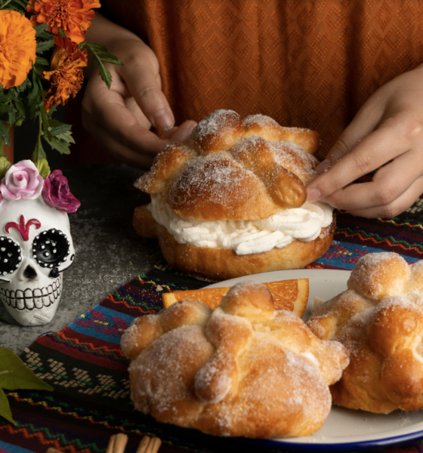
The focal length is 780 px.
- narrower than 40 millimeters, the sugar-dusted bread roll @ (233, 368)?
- no
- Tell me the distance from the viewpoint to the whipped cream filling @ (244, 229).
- 491 millimeters
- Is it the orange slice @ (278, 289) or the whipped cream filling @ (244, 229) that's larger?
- the whipped cream filling
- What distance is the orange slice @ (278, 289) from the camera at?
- 446 millimeters
